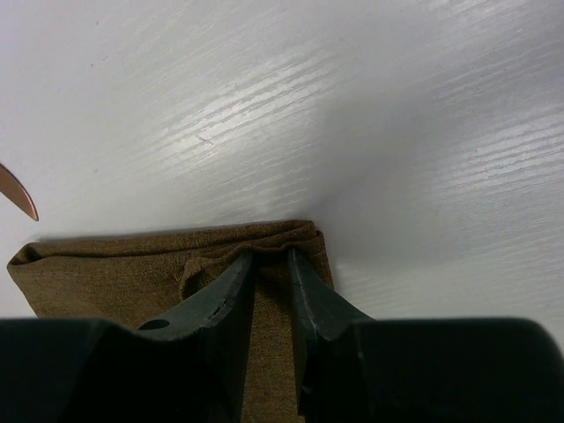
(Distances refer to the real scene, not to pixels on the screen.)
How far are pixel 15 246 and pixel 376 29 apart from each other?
0.223m

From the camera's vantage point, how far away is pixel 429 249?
141mm

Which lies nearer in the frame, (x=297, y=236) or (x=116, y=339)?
(x=116, y=339)

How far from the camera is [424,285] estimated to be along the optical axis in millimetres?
148

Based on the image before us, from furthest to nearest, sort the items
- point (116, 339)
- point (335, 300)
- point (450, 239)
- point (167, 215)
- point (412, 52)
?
point (167, 215)
point (450, 239)
point (412, 52)
point (335, 300)
point (116, 339)

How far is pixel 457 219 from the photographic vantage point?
0.133 m

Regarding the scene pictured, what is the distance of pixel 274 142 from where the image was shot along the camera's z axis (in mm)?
139

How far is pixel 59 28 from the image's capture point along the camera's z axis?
0.140m

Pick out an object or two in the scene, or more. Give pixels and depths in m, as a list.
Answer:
- napkin (115,264): 0.173 m

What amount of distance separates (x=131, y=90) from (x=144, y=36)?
0.022 meters

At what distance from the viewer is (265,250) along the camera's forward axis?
0.149 meters

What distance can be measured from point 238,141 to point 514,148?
0.101 meters

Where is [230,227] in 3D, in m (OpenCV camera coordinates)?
(-0.024, 0.006, 0.160)

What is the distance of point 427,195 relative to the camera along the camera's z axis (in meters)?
0.132

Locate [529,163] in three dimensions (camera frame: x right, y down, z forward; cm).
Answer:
(8.5, -1.8, 11.9)

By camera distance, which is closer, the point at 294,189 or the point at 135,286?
the point at 294,189

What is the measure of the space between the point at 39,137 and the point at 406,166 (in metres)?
0.168

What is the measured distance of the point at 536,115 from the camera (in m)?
0.113
